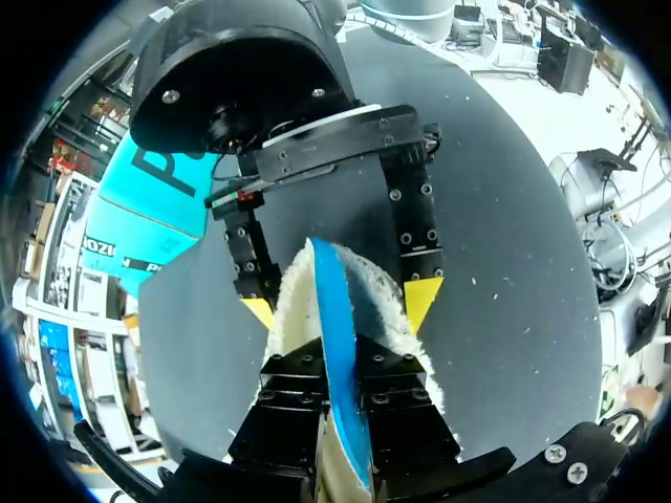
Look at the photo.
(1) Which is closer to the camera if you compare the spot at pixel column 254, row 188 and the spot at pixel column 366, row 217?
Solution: spot at pixel column 254, row 188
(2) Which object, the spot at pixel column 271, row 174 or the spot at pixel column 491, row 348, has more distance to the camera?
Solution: spot at pixel column 491, row 348
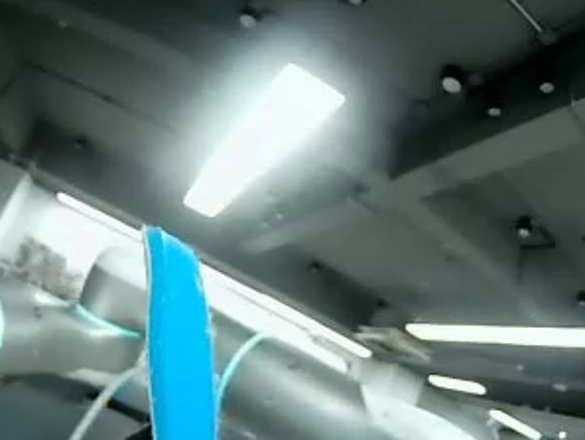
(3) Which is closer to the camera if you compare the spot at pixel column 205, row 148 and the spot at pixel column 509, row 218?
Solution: spot at pixel column 509, row 218
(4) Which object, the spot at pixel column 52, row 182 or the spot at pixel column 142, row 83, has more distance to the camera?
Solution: spot at pixel column 52, row 182
